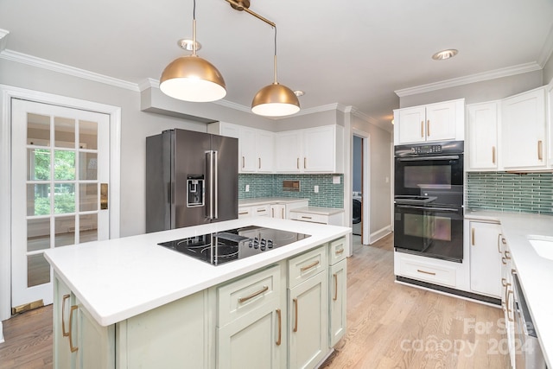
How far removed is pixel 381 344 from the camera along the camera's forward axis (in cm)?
201

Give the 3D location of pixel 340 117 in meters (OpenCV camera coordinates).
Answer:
(1.00, -1.05, 4.14)

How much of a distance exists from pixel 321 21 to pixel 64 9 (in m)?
1.75

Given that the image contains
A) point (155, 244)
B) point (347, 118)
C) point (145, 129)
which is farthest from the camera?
point (347, 118)

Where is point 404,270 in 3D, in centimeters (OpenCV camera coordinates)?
(149, 100, 308)

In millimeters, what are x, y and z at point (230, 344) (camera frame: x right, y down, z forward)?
(-191, 661, 1100)

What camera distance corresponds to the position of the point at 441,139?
2764mm

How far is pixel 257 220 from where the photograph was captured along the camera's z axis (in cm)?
230

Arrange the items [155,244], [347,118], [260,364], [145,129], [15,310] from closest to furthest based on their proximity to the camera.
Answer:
1. [260,364]
2. [155,244]
3. [15,310]
4. [145,129]
5. [347,118]

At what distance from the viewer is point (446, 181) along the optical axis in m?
2.71

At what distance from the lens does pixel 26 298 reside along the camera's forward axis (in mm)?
2525

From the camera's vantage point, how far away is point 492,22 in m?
1.91

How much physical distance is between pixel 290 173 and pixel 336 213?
101 centimetres

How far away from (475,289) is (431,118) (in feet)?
5.84

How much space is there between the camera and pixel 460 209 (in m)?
2.65

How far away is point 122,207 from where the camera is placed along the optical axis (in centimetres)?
305

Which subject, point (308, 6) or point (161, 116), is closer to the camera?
point (308, 6)

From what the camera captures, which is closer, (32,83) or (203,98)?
(203,98)

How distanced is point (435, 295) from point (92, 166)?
3.95 metres

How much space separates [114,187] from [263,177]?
242cm

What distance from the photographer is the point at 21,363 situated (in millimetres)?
1831

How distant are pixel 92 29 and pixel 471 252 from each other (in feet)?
12.7

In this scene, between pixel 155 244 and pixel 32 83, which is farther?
pixel 32 83
